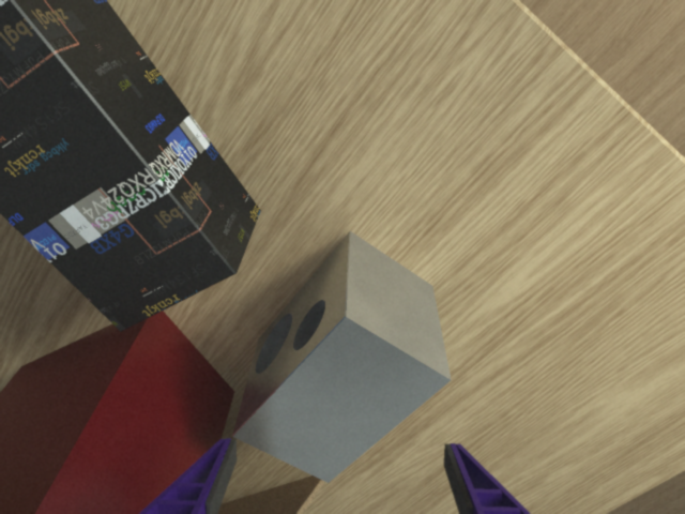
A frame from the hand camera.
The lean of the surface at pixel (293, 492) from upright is 33°.
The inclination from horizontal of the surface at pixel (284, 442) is 0°.
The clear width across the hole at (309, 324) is 3 centimetres.
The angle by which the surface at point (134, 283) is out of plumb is 90°.
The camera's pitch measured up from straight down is 32°.
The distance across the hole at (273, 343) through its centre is 4 centimetres.
